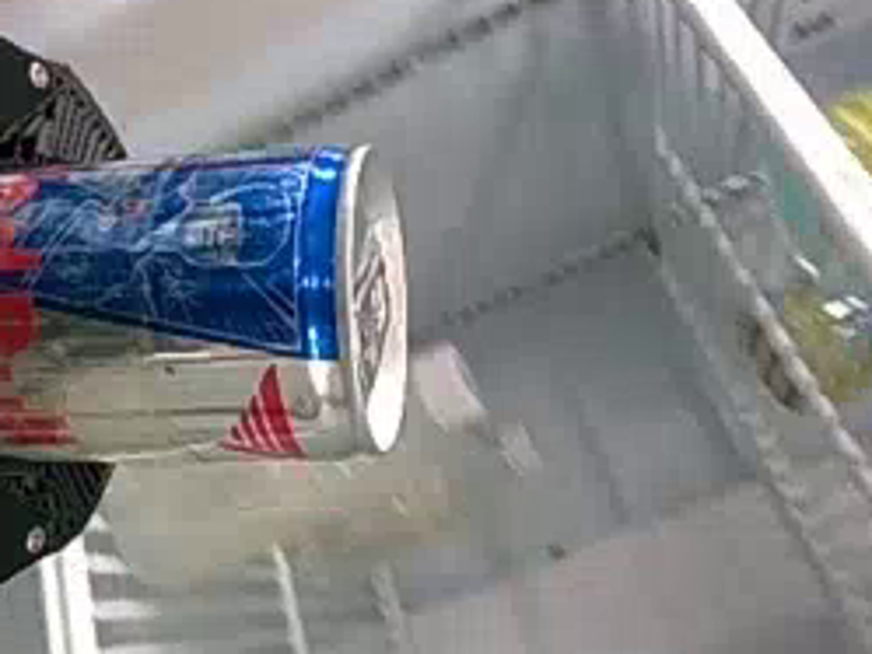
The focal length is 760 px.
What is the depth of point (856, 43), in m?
0.430
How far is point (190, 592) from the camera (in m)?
0.340
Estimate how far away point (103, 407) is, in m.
0.118
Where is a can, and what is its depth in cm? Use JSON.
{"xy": [120, 309], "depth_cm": 11.3}
